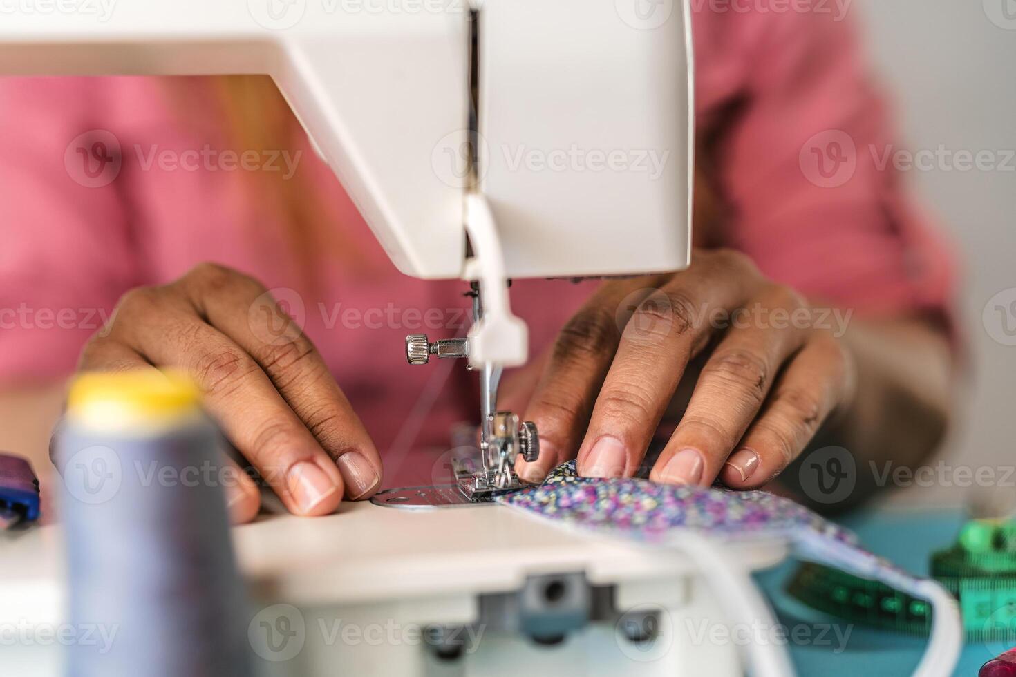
[request] Distance of the metal screw at pixel (436, 348) from the lens? Report lengths in centimetres.
[reply] 45.8
[request] what depth is the spot at (318, 507) at
Report lengths in centimetres.
[reply] 43.5
[request] Estimate the camera's range to the spot at (144, 327). Report lengths in centimetres.
[reply] 51.6
[request] What depth would a depth sensor at the camera report for the spot at (435, 97)? Report lengths in centimetres.
[reply] 42.6
[request] Camera distance of the spot at (643, 539)? Report lengths in centimetres.
[reply] 37.0
[request] Report the point-to-point distance between the spot at (144, 327) and the metal screw at pixel (436, 348). Report lengths in centimetres.
[reply] 12.5
[request] How much distance lies between the spot at (435, 97) and the spot at (318, 507), point to point? Report lengths in centimetres.
[reply] 13.2
